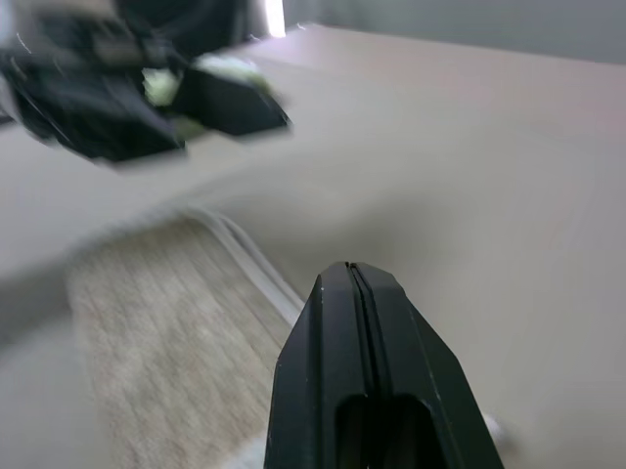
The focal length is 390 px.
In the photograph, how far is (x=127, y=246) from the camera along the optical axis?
29.5 cm

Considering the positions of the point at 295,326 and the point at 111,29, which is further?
the point at 111,29

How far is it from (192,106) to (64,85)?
5.7cm

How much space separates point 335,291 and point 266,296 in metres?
0.166

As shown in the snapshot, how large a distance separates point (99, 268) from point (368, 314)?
10.45 inches

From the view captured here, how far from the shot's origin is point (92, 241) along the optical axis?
1.007 ft

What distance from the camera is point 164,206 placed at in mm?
333

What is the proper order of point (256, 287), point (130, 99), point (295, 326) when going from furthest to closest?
point (256, 287) > point (130, 99) > point (295, 326)

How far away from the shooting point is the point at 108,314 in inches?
9.66

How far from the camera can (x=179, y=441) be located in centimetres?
17.8

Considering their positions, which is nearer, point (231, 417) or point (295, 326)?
point (295, 326)

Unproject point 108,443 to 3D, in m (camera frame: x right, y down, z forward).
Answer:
(-0.095, 0.100, 0.183)

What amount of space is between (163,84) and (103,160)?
48 mm

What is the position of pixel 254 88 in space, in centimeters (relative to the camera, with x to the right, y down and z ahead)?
(-2.5, -7.0, 18.5)

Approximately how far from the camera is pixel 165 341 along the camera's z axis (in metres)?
0.222

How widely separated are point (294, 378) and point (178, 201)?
300 mm

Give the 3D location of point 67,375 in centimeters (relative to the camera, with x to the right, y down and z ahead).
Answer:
(-13.5, 8.0, 21.6)

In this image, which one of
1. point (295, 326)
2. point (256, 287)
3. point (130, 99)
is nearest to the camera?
point (295, 326)

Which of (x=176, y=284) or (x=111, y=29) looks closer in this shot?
(x=111, y=29)

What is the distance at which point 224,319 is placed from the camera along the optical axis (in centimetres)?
22.7

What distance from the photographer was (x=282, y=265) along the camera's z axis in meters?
0.256

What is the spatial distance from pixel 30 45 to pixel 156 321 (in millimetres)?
154

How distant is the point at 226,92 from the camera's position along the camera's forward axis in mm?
192
